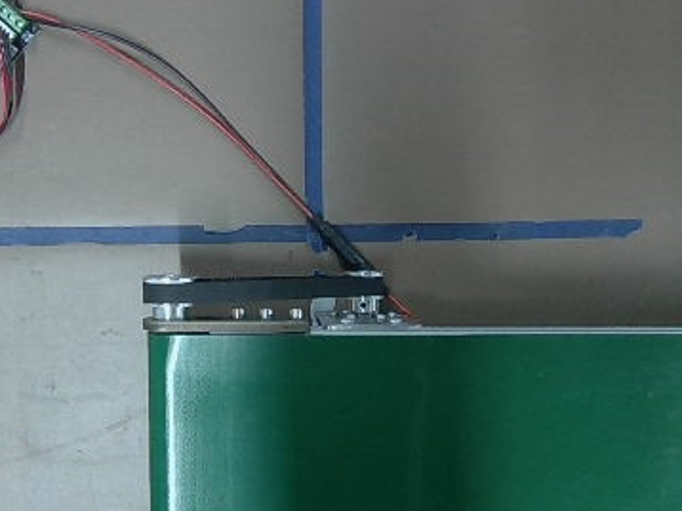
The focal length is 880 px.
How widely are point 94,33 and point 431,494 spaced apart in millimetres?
301

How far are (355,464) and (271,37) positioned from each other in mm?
233

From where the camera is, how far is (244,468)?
426mm

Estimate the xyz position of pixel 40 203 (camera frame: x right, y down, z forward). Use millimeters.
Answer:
(-166, -29, 481)

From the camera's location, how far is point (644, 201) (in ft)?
1.689

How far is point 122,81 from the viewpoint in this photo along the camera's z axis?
482 millimetres

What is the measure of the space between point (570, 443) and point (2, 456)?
310 mm

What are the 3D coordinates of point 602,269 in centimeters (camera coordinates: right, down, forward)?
(14.8, 0.9, 51.5)

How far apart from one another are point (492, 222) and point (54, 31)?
26.3 cm

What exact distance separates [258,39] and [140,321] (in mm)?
169

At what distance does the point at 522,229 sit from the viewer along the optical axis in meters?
0.509

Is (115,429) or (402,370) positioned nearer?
(402,370)

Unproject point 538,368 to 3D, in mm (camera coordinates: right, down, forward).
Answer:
(96, 56, 438)

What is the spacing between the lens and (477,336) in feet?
1.424

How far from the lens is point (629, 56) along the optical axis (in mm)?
509

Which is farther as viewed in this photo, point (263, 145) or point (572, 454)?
point (263, 145)

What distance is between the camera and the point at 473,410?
0.436m

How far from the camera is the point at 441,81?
1.639 ft

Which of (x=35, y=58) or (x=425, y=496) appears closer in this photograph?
(x=425, y=496)

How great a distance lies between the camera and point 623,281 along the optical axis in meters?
0.516

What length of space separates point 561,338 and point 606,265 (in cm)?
9.4
